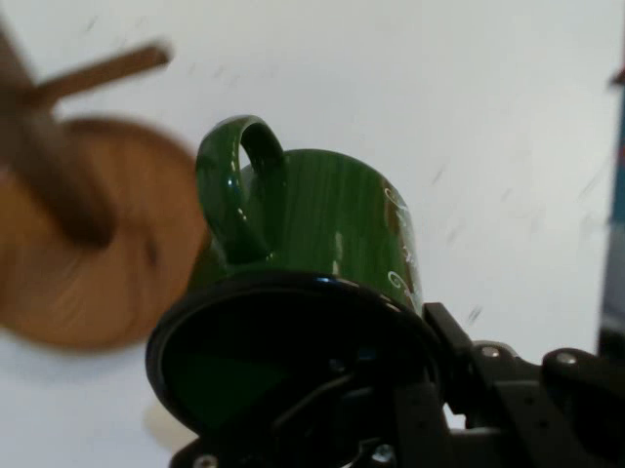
[request] Point to a green mug, then give the depth in metres. Write "unknown" for anything that's not in the picture.
[reply] (322, 244), 0.145m
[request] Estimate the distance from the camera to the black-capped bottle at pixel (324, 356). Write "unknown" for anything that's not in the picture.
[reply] unknown
